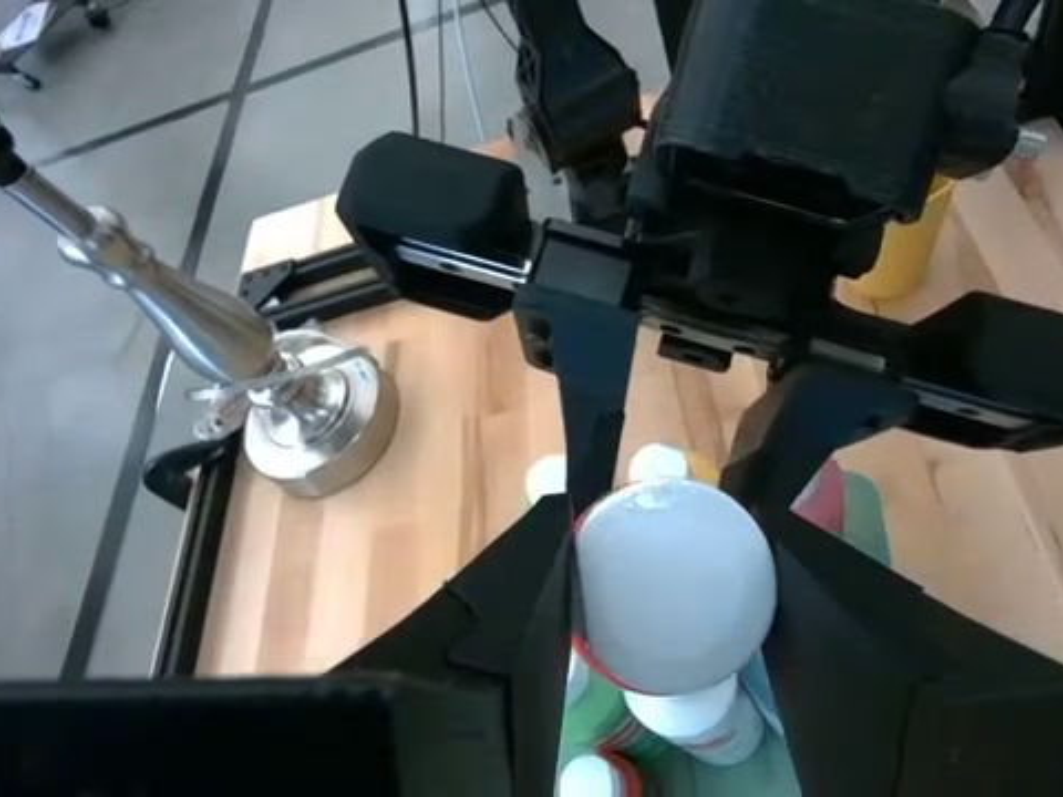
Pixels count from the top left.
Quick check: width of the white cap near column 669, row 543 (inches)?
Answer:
1.0 in.
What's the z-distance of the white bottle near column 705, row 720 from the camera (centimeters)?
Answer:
28.9 cm.
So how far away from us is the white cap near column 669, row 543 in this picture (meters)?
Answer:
0.088 m.
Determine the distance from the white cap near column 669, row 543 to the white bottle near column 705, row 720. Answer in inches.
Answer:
9.1 in.
